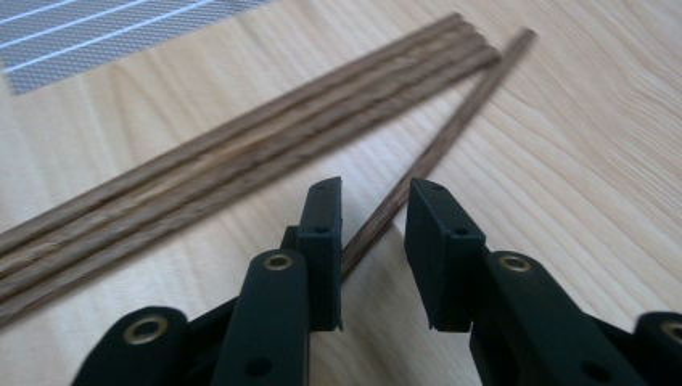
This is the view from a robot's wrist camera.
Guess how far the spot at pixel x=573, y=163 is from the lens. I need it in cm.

~13.1cm

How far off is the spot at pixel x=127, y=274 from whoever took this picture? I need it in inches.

~4.0in

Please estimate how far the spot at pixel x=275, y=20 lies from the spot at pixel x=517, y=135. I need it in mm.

~109mm

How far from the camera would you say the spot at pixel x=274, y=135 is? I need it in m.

~0.120m

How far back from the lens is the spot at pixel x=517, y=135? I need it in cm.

~13.4cm

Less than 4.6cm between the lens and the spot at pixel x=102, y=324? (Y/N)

N

